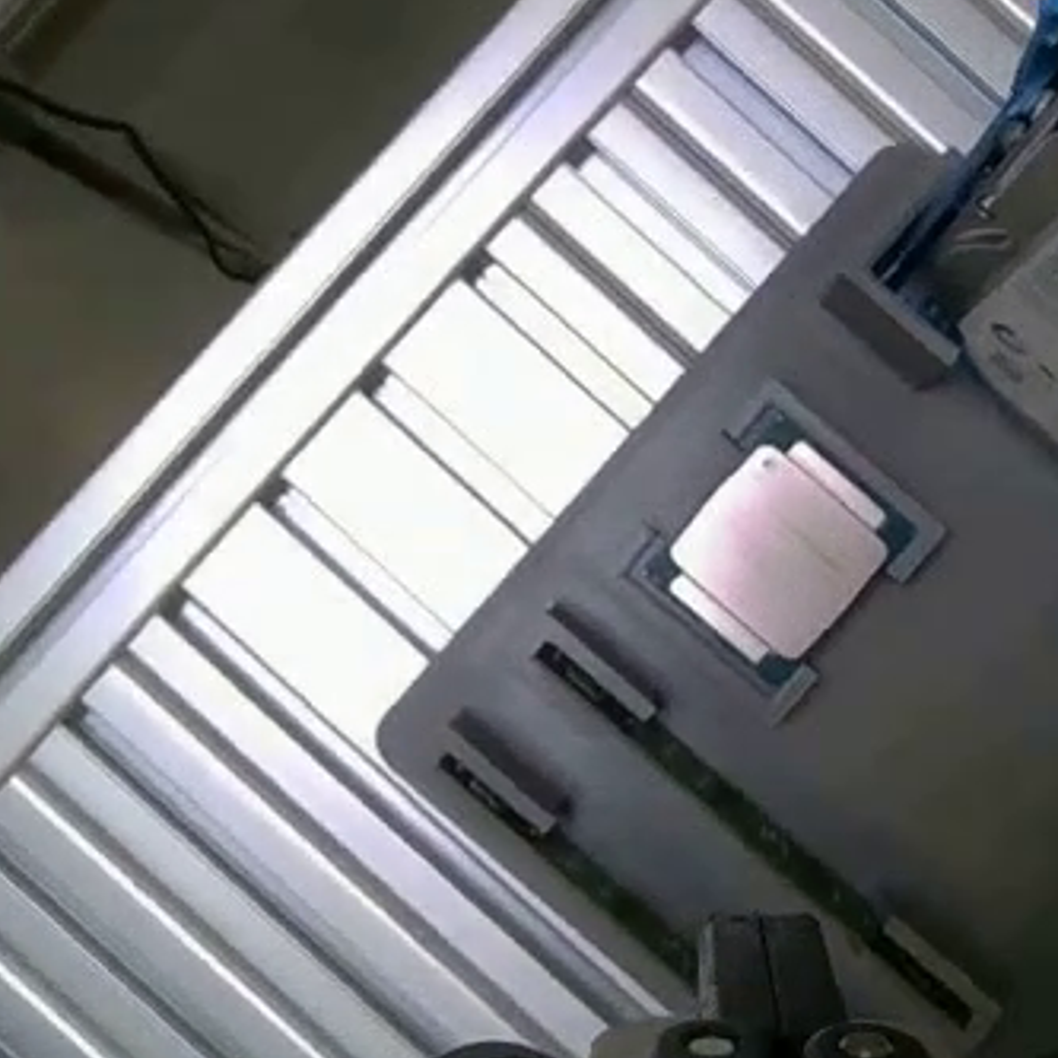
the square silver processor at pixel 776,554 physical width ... 2 inches
